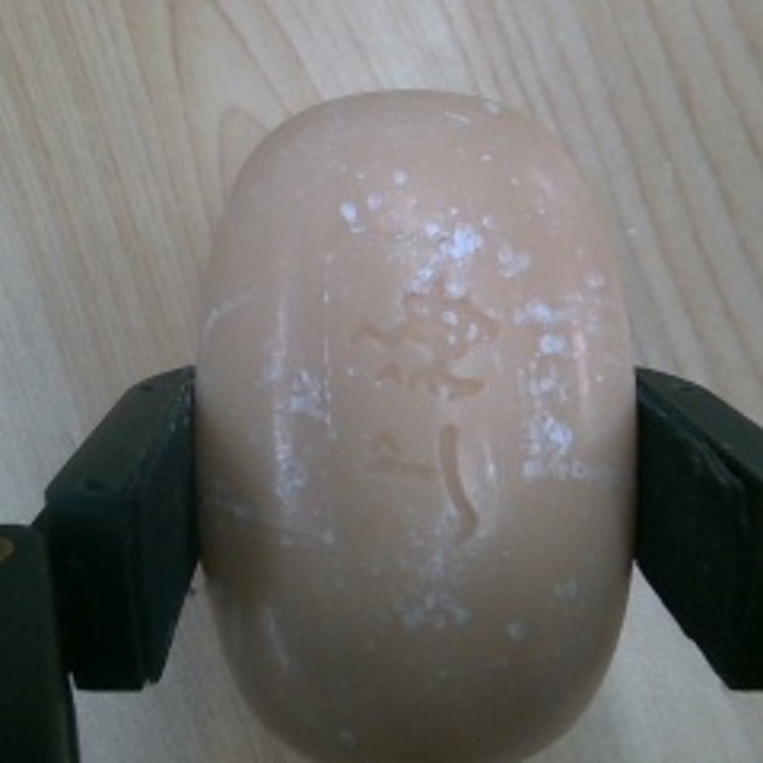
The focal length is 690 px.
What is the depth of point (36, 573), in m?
0.06
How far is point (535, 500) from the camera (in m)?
0.08
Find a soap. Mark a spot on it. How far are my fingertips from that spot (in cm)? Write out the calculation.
Where the fingertips would meet: at (409, 434), depth ~ 11.2 cm
Soap: at (414, 424), depth ~ 7.7 cm
Forward = object depth - fingertip depth = 7.7 - 11.2 = -3.5 cm
Right of the fingertips ~ -0.2 cm
Down from the fingertips ~ -0.4 cm
Straight-line distance = sqrt(forward**2 + right**2 + down**2) = sqrt((-3.5)**2 + (-0.2)**2 + (-0.4)**2) = 3.5 cm
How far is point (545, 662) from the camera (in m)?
0.08
